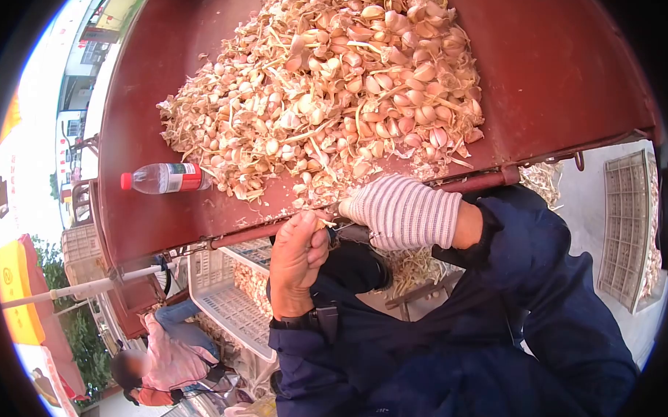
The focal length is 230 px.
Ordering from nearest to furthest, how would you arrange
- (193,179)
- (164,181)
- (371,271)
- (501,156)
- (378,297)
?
(501,156)
(164,181)
(193,179)
(371,271)
(378,297)

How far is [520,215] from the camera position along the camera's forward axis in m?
0.175

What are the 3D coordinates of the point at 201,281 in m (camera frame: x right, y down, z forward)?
(-0.616, 0.335, 0.877)

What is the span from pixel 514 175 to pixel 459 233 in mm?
139

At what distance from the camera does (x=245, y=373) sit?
105.8 centimetres

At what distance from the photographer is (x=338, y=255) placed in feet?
1.881

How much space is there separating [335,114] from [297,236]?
17.9 cm

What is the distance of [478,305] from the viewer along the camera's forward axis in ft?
0.863

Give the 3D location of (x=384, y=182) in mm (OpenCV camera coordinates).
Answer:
(53, -28, 234)

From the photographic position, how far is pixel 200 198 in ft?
1.597

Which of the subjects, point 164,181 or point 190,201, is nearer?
point 164,181

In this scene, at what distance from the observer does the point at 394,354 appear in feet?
1.045

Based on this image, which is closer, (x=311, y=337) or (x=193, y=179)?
(x=311, y=337)

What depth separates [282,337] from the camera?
0.260 meters

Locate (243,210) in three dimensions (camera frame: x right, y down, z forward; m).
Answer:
(-0.187, 0.004, 0.441)

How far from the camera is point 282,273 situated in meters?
0.261

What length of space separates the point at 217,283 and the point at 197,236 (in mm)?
623

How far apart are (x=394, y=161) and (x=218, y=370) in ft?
4.694

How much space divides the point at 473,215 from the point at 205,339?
1.387 metres

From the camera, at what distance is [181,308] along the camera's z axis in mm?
882

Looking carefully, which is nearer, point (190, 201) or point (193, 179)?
point (193, 179)

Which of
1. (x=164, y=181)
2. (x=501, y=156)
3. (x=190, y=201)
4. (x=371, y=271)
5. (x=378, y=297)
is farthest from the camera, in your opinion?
(x=378, y=297)

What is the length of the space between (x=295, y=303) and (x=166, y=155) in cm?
46.1
